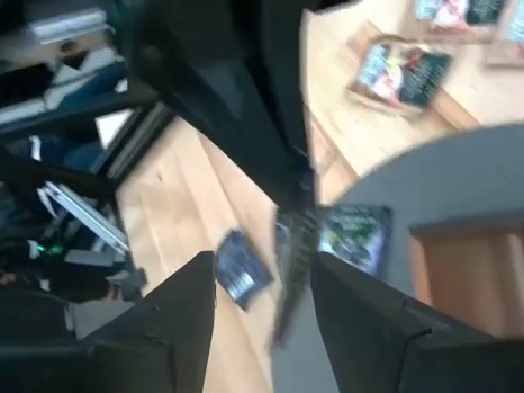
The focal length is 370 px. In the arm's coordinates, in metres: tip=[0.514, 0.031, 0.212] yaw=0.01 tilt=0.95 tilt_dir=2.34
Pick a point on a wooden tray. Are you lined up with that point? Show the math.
Wooden tray: pixel (496, 270)
Going straight down, the gripper lands at: (441, 288)
Offset right in the image ≈ 0.027 m
Offset up in the image ≈ 0.011 m
Image right, in the arm's axes = (cos(yaw), sin(yaw)) = (cos(0.01), sin(0.01)) = (1.000, 0.010)
Image up, in the arm's axes = (-sin(yaw), cos(yaw)) = (-0.010, 1.000)
Move = offset right * image right + offset up * image up = 0.027 * (1.000, 0.010) + 0.011 * (-0.010, 1.000) = (0.027, 0.011) m
Goal = tip + move = (0.514, 0.031) + (0.027, 0.011) = (0.541, 0.042) m
Distance to move = sqrt(0.027^2 + 0.011^2) = 0.029 m
Lined up (within 0.02 m)? 0.029 >= 0.02, so no
